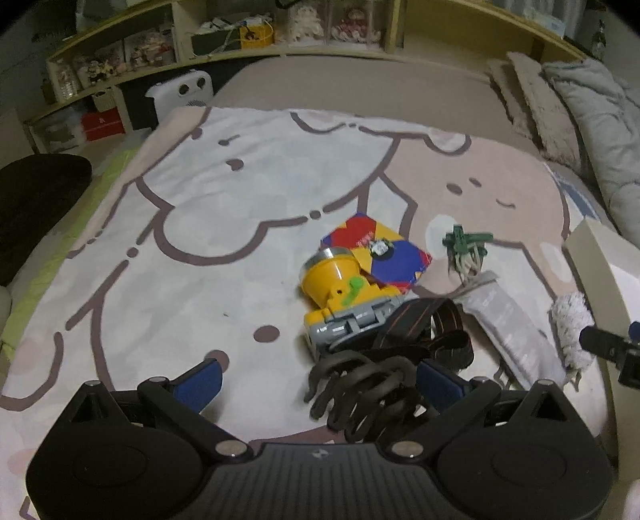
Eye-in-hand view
> Tell me the distance from the camera to the point at 202,355.
Options: 370 millimetres | 71 millimetres | 214 millimetres | 124 millimetres
214 millimetres
> Tell me the distance from the camera to the point at 409,222.
Options: 98 millimetres | 310 millimetres | 174 millimetres
310 millimetres
> Tell me the distance from the camera to the point at 469,183.
Options: 581 millimetres | 361 millimetres
361 millimetres
